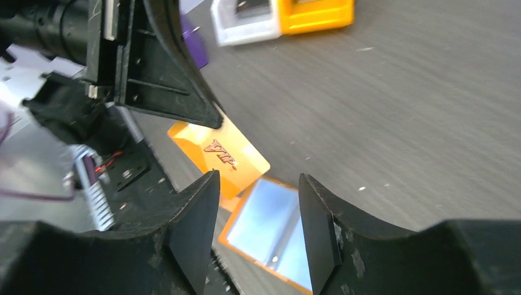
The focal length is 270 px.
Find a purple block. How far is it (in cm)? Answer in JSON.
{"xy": [194, 43], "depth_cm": 49.1}
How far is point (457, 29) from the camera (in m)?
0.396
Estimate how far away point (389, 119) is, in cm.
35.8
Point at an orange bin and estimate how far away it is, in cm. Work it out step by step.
Position in the image: (311, 15)
Edges: (279, 17), (353, 17)
Size in pixels = 353 - 279 = 74 px
Actual size: about 12.0 cm
Distance = focal length * actual size / size in pixels = 270 * 12.0 / 74 = 43.8 cm
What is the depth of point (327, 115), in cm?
38.8
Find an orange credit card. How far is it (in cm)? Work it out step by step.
Position in the image: (219, 150)
Edges: (197, 125), (249, 184)
Size in pixels = sqrt((249 - 197)^2 + (184 - 125)^2) = 79 px
Actual size: about 6.8 cm
Distance = focal length * actual size / size in pixels = 270 * 6.8 / 79 = 23.2 cm
